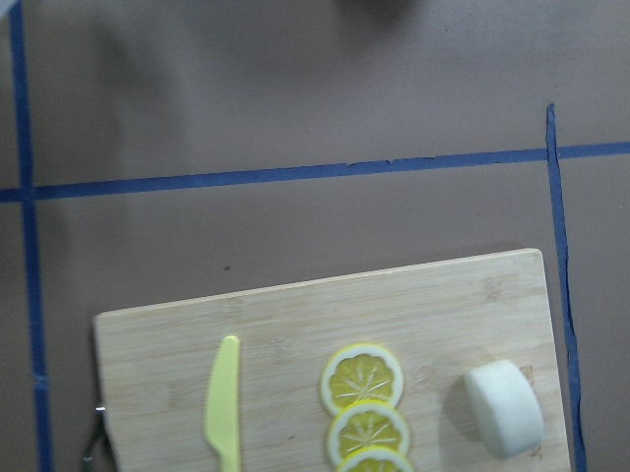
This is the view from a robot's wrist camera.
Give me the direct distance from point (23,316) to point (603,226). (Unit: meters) roughly 0.452 m
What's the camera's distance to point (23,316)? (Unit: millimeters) Around 325 mm.
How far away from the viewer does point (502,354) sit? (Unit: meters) Around 0.344 m.
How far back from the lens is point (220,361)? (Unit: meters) Somewhere near 0.324 m.
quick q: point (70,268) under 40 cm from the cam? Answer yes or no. yes
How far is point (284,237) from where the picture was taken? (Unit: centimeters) Roughly 34.7 cm.
